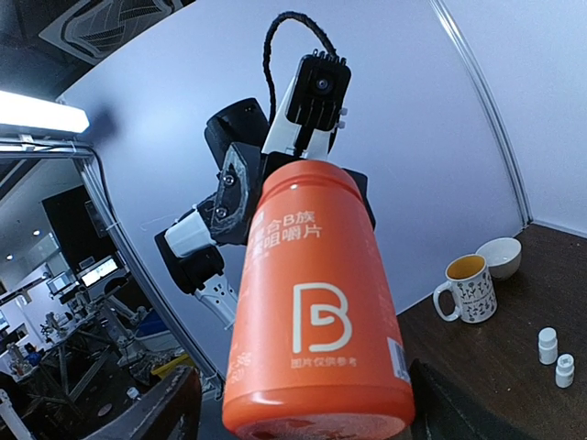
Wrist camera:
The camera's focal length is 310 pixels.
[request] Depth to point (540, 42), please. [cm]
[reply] 44.7 cm
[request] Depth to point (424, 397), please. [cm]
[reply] 7.6 cm
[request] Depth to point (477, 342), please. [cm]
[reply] 49.3 cm
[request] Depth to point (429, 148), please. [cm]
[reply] 73.2 cm
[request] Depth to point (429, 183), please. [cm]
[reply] 74.5 cm
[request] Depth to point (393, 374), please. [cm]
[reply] 6.2 cm
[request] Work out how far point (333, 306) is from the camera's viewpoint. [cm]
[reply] 7.3 cm
